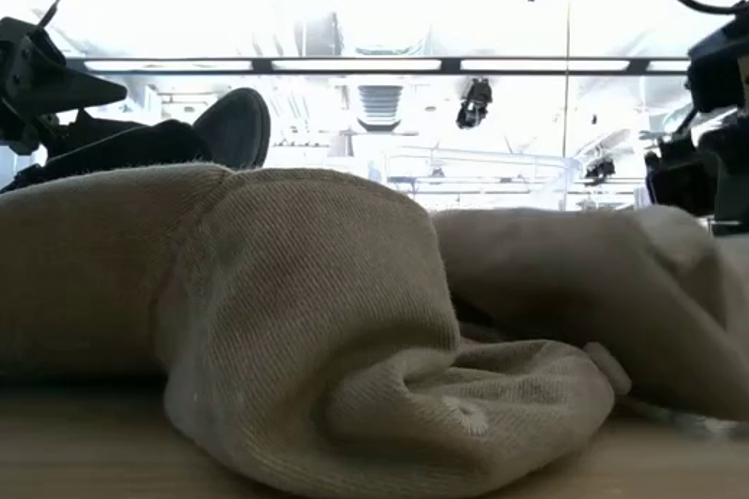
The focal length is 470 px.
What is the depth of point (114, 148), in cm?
41.5
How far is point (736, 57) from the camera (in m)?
0.276
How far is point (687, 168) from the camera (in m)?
0.342
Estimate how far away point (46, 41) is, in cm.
41.4
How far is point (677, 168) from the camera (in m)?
0.345
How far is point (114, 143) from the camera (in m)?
0.413
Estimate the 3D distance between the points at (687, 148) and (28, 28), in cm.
53.3
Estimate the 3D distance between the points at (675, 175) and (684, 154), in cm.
1.6
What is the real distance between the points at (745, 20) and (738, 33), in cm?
0.9
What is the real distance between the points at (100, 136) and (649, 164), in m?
0.458
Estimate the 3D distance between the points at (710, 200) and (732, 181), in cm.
8.5
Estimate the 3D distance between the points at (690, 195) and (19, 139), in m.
0.533
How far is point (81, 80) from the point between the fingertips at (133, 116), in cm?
4.4
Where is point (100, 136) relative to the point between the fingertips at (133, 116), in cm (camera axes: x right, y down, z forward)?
-4.0, 1.2, 2.1
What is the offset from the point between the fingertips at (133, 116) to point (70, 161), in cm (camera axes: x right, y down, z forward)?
-6.2, 3.5, 1.4
